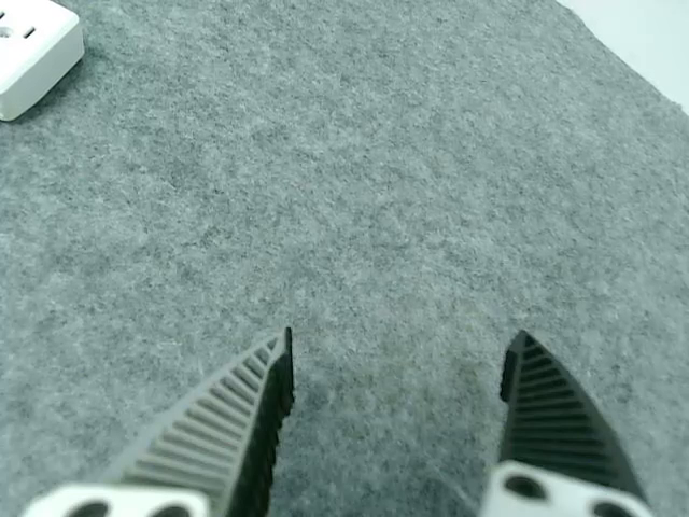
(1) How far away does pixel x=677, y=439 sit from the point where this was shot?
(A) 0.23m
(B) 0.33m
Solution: A
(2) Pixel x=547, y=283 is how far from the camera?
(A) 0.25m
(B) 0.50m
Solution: A
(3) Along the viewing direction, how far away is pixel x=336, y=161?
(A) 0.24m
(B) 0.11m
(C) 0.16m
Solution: A
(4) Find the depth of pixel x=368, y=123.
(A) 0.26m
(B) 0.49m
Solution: A
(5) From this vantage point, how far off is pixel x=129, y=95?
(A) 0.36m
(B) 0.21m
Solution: B
